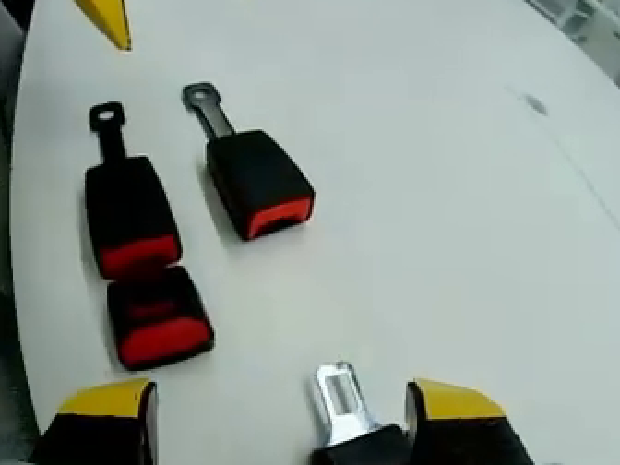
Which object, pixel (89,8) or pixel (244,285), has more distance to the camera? The farther one is pixel (244,285).
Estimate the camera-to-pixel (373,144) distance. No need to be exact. Estimated at 34 centimetres.
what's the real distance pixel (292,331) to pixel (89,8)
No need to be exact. 22 centimetres
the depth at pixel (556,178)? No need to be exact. I'd say 42 centimetres.
